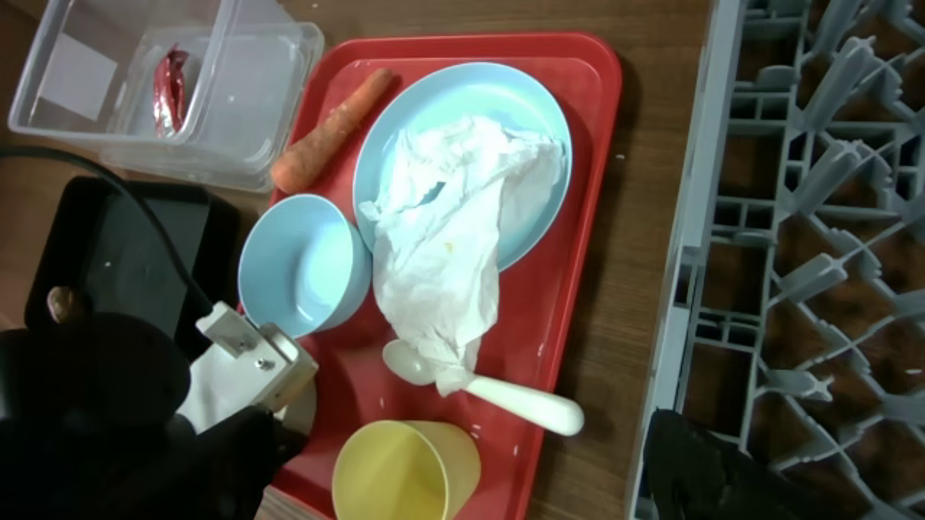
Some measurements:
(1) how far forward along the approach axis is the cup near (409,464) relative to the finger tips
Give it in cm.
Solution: Approximately 16.8 cm
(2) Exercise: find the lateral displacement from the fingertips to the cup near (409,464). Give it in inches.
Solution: Left 1.4 in
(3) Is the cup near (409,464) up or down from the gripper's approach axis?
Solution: Down
